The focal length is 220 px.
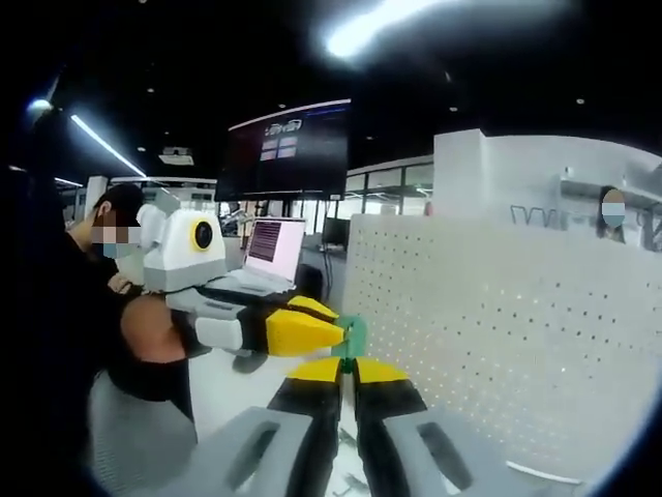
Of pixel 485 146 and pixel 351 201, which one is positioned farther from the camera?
pixel 351 201

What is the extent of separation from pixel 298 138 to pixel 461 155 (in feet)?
8.134

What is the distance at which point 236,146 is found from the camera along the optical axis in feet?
2.486

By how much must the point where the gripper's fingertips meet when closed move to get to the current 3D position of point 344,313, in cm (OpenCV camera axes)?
(-0.7, 8.5, 38.0)

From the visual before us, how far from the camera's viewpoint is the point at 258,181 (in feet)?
2.376

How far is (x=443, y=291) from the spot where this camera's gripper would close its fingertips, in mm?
227

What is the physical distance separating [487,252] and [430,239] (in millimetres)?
98

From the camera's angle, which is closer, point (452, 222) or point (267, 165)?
point (452, 222)

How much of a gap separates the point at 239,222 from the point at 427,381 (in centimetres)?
487.6

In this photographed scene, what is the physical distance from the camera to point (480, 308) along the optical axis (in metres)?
0.253

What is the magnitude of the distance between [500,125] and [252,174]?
9.736ft

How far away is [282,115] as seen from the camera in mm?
672

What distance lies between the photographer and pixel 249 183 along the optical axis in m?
0.740

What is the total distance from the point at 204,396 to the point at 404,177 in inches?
168.19

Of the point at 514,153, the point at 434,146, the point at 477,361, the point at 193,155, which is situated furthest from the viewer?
the point at 193,155

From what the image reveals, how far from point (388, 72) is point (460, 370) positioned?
2604 mm

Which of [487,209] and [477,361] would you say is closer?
[477,361]

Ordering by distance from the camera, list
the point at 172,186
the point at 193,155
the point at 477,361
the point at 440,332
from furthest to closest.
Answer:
the point at 172,186
the point at 193,155
the point at 440,332
the point at 477,361

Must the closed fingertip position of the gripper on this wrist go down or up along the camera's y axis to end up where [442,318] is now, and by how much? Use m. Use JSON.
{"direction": "down", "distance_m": 0.044}

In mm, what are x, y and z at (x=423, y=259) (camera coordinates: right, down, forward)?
(130, 9, 337)

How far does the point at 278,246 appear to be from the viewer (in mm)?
808

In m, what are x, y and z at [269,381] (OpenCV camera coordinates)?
(-0.160, 0.278, 0.399)

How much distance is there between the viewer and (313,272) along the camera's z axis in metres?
2.525

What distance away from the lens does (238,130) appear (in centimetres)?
75.2

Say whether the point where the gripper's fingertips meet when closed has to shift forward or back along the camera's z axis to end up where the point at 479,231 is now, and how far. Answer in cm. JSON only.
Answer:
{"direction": "forward", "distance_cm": 13.0}

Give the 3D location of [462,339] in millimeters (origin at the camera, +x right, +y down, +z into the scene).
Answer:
(177, 126, 271)

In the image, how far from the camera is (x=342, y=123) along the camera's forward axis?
1.956 feet
